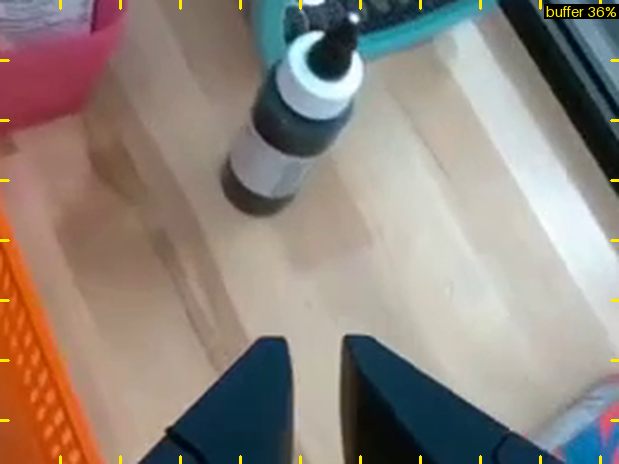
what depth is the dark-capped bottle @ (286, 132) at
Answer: 28.1 centimetres
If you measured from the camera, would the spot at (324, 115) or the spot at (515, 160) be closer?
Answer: the spot at (324, 115)
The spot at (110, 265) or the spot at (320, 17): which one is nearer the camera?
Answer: the spot at (110, 265)
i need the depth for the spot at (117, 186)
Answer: 32.8 centimetres
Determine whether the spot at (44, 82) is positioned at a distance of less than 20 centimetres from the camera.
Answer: no
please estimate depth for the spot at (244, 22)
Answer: 38.1 centimetres
